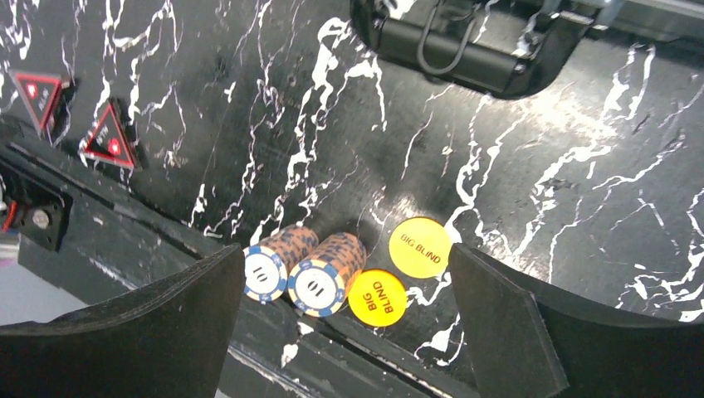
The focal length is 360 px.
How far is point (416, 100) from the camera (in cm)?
26.1
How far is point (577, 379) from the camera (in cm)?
6.6
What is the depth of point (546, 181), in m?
0.248
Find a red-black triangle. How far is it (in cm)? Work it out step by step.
Position in the image: (37, 86)
Edge pixels: (33, 121), (38, 74)
Span in the image = √((38 − 33)² + (121 − 74)²) = 47 px
Real span ≈ 4.7 cm
Distance = focal length × real span / span in the image = 360 × 4.7 / 47 = 36.0 cm
